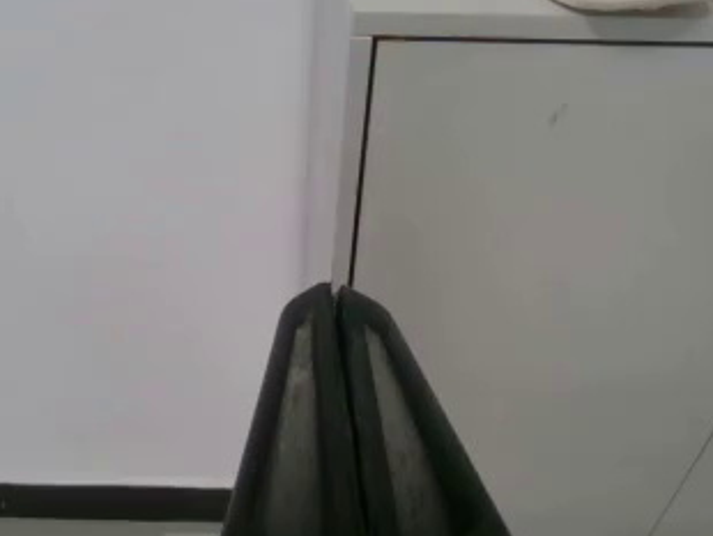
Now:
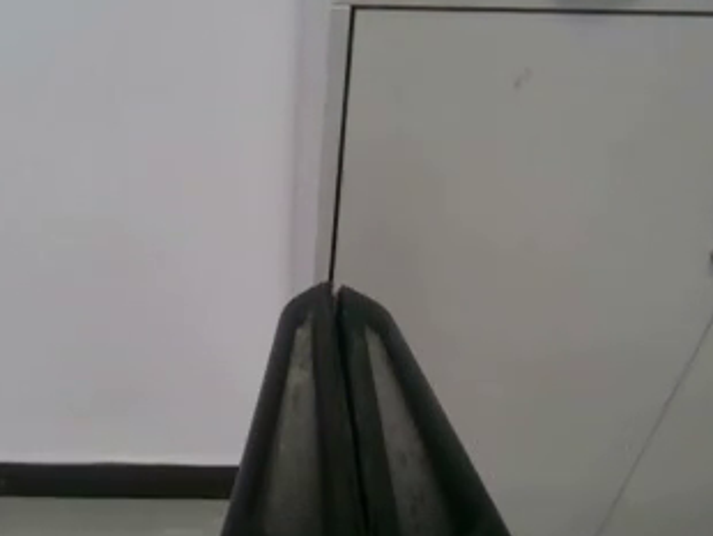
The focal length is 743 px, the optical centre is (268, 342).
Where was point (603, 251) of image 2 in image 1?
[641, 296]
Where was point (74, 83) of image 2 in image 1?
[77, 101]
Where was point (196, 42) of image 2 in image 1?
[205, 59]
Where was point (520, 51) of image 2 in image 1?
[559, 86]
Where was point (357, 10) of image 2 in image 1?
[380, 41]
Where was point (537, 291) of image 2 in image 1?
[568, 336]
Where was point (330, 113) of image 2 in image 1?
[349, 152]
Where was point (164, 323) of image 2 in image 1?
[170, 346]
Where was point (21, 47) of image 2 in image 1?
[22, 63]
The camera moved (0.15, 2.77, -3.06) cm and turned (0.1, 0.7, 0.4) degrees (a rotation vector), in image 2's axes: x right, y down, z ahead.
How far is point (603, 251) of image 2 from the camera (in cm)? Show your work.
In image 1: (641, 296)
Lens distortion: small
Corrected for the turn = (641, 296) rotated by (-0.1, -0.7, -0.4) degrees = (629, 295)
Parallax in y = 295 - 251 = 44 px
Pixels from centre = 295 - 342 = -47 px
Depth = (focal length · move down - pixels from centre · move ahead) / parallax = (743 · 2.77 - (-47) · (-3.06)) / 44 = (2058.11 - 143.82) / 44 = 1914.29 / 44 = 43.5 cm
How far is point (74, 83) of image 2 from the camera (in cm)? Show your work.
In image 1: (77, 101)
Lens distortion: small
Corrected for the turn = (77, 101) rotated by (-0.1, -0.7, -0.4) degrees = (66, 103)
Parallax in y = 103 - 83 = 20 px
Pixels from centre = 103 - 342 = -239 px
Depth = (focal length · move down - pixels from centre · move ahead) / parallax = (743 · 2.77 - (-239) · (-3.06)) / 20 = (2058.11 - 731.34) / 20 = 1326.77 / 20 = 66.3 cm
